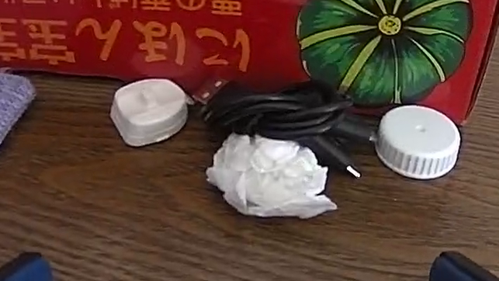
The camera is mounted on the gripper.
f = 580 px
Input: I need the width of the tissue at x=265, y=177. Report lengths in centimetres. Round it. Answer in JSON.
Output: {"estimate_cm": 2}
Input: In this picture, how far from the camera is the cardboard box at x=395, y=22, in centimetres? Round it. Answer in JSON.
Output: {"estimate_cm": 18}
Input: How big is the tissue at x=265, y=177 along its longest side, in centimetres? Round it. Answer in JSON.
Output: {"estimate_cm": 4}
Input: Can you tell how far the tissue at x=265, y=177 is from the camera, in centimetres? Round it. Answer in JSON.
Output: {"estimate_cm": 17}
